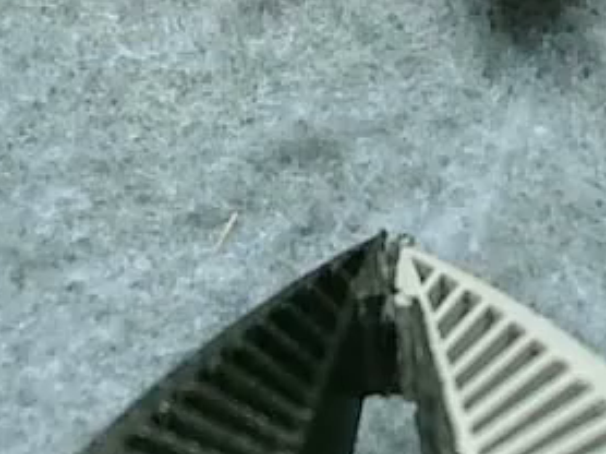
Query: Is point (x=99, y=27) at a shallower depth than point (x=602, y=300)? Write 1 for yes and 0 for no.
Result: 0
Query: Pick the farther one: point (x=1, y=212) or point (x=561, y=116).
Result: point (x=1, y=212)
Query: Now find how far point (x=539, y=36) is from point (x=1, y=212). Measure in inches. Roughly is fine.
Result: 3 in
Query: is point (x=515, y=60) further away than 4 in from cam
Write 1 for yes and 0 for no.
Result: 1
